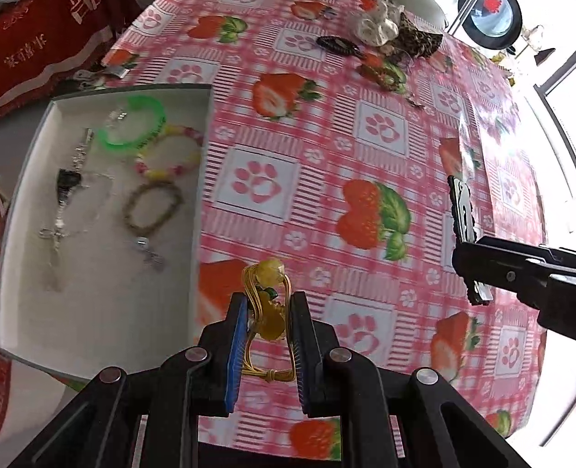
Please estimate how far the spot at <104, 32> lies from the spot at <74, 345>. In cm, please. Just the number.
100.6

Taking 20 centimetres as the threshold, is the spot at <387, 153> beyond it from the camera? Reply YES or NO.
YES

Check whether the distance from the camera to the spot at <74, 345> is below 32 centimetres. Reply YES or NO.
YES

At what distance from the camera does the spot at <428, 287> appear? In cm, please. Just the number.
27.3

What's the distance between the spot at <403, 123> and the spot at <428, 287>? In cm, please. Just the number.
21.1

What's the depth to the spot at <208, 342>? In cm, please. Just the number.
8.9

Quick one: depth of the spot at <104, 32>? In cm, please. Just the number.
62.7

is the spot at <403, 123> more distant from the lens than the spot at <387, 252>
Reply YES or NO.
YES

